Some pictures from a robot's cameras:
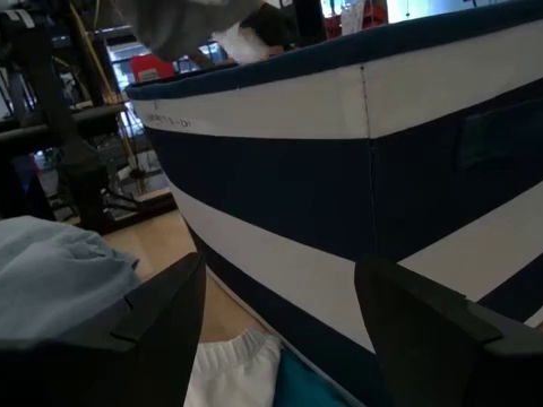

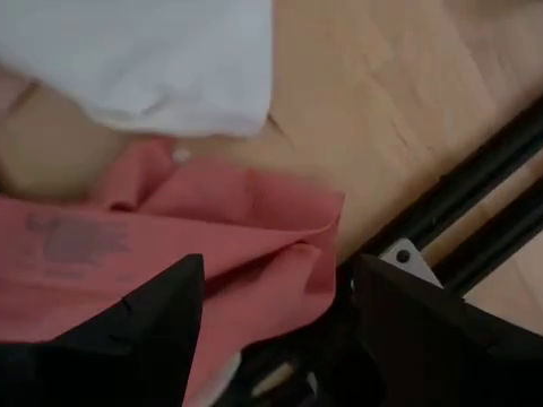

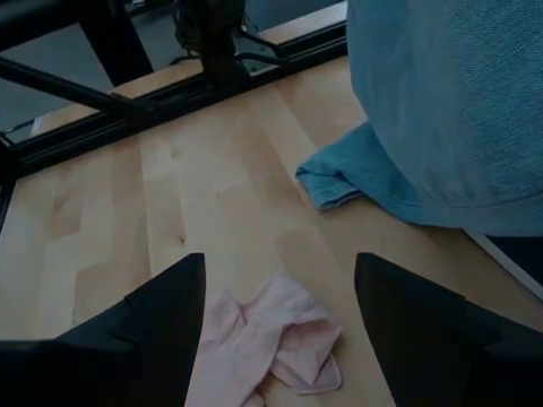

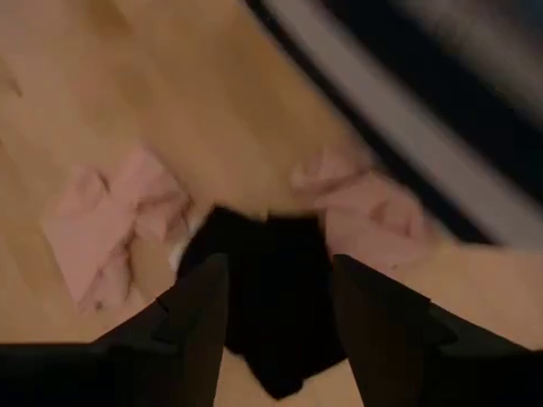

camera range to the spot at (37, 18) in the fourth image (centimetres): 38.8
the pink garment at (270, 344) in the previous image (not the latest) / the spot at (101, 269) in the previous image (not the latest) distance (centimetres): 21.9
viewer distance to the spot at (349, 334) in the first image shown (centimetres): 22.4
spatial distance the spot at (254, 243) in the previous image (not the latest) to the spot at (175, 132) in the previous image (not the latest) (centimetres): 26.3
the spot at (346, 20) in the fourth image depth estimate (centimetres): 21.5
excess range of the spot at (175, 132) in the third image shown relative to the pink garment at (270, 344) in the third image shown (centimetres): 26.3
